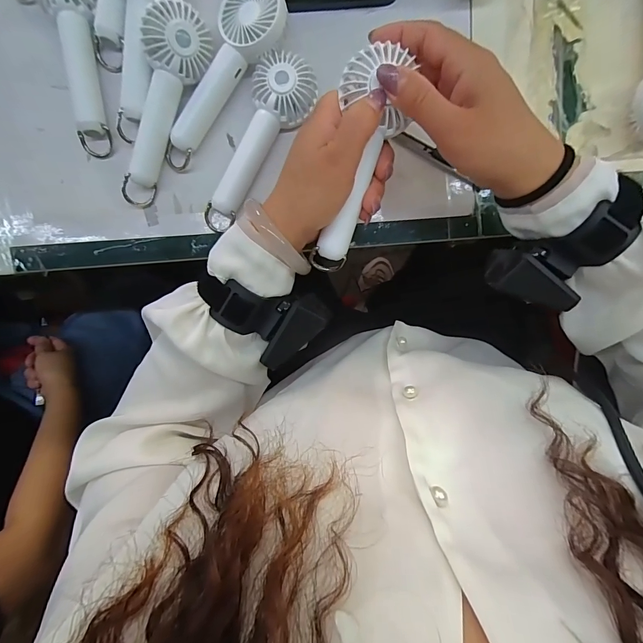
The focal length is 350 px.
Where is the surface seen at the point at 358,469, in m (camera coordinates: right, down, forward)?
(0.020, 0.085, 0.207)

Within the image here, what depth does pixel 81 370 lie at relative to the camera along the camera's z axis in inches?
21.66

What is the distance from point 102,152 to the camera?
0.32 meters

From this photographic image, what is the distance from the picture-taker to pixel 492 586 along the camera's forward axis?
0.15 m

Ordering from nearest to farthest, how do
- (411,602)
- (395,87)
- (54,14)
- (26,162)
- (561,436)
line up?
(411,602)
(561,436)
(395,87)
(54,14)
(26,162)

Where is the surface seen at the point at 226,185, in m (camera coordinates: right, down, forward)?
(-0.087, -0.122, 0.312)

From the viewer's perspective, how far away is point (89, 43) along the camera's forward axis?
0.30 m

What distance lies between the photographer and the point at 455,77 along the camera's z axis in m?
0.22

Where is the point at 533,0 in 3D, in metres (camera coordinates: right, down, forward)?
(0.183, -0.279, 0.305)

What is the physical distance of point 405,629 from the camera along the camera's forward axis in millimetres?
138

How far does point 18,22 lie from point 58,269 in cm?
22.5

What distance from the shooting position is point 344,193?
0.791 ft

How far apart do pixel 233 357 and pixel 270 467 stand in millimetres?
116

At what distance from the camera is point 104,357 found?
62.5cm

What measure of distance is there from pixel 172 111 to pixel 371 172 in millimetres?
192

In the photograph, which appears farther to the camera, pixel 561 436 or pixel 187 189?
pixel 187 189

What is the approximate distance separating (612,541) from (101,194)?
0.44m

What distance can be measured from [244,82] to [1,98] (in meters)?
0.23

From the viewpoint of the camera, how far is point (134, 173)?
12.20 inches

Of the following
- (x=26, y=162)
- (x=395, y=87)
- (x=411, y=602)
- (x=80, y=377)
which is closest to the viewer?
(x=411, y=602)

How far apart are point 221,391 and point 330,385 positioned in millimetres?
98

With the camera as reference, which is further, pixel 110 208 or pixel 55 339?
pixel 55 339

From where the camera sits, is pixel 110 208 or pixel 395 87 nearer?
pixel 395 87
